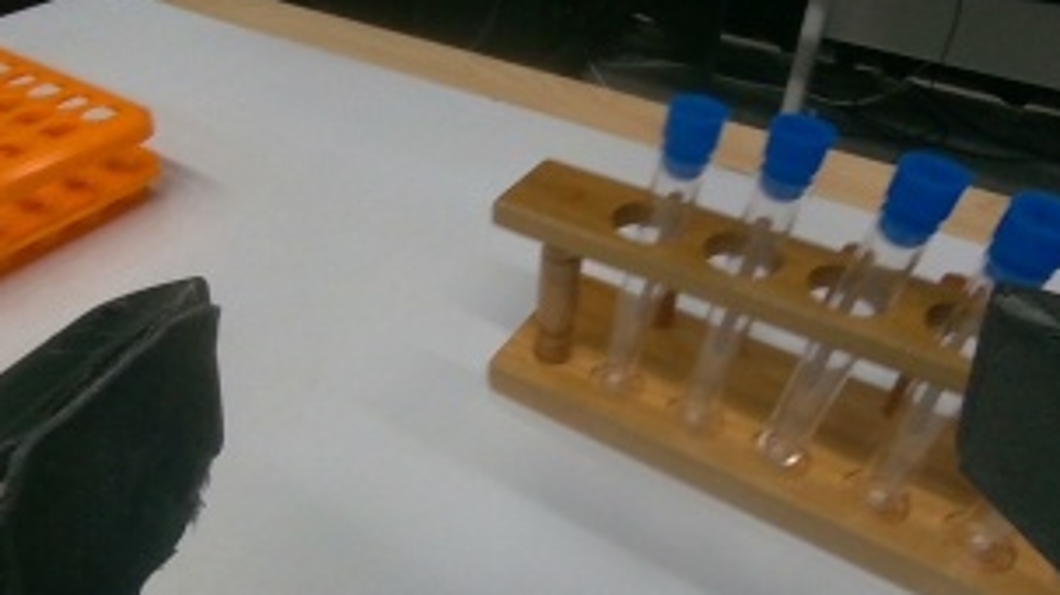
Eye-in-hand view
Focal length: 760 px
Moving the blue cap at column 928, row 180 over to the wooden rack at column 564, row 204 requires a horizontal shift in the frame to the left.
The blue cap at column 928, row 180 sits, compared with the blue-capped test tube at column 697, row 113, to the right in the photo.
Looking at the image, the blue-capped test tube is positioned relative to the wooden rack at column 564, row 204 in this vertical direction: up.
